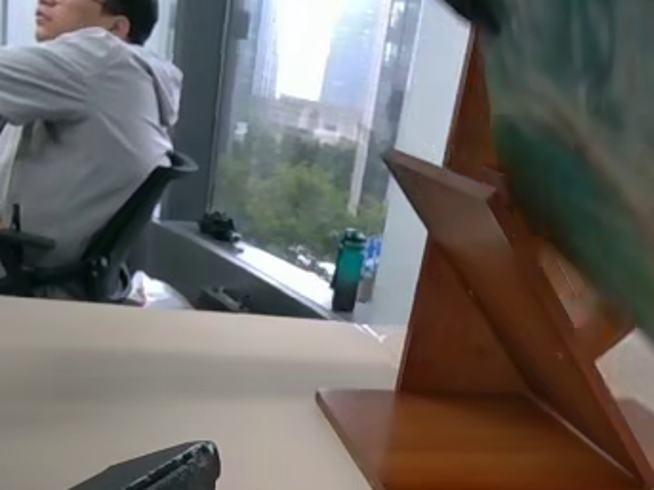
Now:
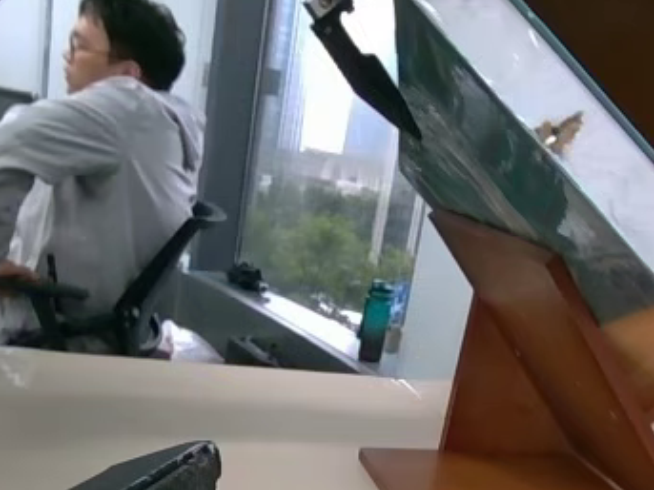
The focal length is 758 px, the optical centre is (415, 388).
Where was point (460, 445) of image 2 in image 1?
[416, 385]
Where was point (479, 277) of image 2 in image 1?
[433, 219]
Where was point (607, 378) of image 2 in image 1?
[551, 315]
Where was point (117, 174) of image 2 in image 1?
[86, 122]
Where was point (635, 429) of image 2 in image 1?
[580, 369]
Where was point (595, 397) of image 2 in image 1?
[544, 336]
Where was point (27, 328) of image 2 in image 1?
out of view
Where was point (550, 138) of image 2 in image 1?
moved
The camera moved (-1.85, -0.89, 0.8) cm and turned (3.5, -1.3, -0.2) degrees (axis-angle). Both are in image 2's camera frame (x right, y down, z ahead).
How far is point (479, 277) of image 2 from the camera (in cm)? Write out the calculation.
Match in image 1: (433, 219)
Lens distortion: small
Without the rotation = (433, 219) rotated by (-3.5, 1.3, 0.2) degrees = (450, 267)
Shift in x = 450 - 479 = -29 px
Pixels from centre = 450 - 415 = 35 px
Depth = (focal length × move right - pixels from centre × move ahead) / shift = (758 × (-1.85) - 35 × 0.8) / (-29) = (-1402.3 - 28) / (-29) = -1430.3 / (-29) = 49.3 cm
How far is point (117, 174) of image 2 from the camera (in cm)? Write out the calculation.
Match in image 1: (86, 122)
Lens distortion: small
Without the rotation = (86, 122) rotated by (-3.5, 1.3, 0.2) degrees = (113, 174)
Shift in x = 113 - 117 = -4 px, too small to triangulate
Estimated depth ≈ 128.5 cm
